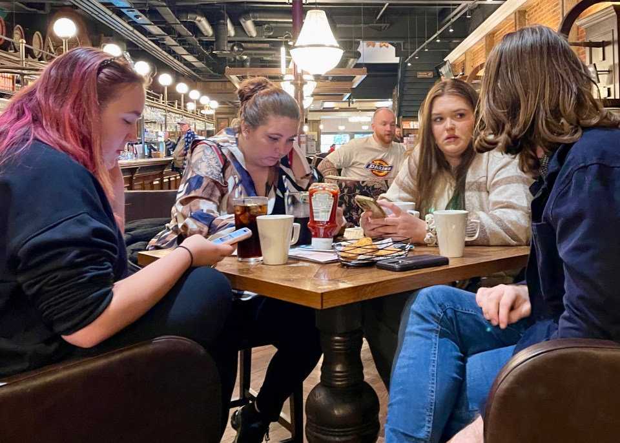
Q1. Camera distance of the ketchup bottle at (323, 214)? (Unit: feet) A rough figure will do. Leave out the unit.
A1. 7

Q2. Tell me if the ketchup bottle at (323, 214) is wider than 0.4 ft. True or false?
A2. false

